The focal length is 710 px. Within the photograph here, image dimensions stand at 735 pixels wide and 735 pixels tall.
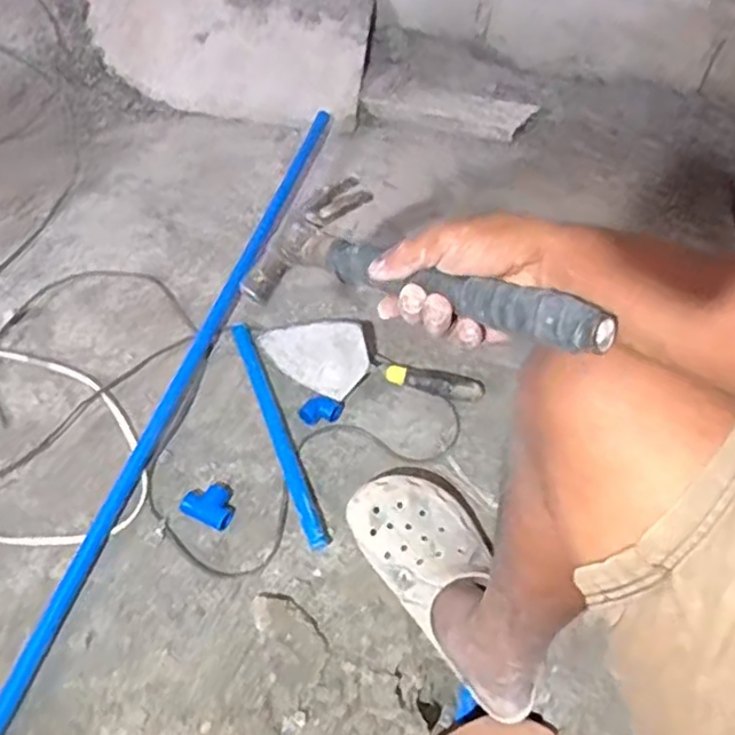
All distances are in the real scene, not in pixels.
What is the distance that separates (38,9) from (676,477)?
1.337 meters

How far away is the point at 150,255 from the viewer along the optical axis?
106.7 cm

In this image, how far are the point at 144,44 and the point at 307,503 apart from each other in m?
0.945

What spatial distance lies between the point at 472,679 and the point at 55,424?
1.906 ft

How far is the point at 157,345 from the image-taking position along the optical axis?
97.1 centimetres

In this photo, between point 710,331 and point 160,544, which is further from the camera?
point 160,544

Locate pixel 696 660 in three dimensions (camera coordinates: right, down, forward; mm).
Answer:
(188, 167, 404)

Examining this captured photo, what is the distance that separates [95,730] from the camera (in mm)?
698

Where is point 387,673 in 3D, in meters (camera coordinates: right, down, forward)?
(0.021, 0.317, 0.732)

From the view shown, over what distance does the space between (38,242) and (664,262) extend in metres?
0.952

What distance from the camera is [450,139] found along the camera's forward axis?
49.99 inches

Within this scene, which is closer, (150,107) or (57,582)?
(57,582)

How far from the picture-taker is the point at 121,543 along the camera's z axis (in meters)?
0.798

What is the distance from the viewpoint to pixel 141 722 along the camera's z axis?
70.1 cm

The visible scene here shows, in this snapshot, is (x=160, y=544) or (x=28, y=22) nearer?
(x=160, y=544)

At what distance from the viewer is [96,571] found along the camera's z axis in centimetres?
77.8

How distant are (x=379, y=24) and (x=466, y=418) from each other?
837mm

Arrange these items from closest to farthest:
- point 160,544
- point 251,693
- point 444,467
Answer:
1. point 251,693
2. point 160,544
3. point 444,467

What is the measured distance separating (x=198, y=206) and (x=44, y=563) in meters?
0.601

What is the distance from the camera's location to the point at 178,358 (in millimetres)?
960

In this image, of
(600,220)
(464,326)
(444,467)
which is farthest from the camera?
(600,220)

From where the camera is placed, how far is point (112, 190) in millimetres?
1147

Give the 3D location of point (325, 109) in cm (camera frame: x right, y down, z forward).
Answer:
(-7.3, -45.2, 123.8)
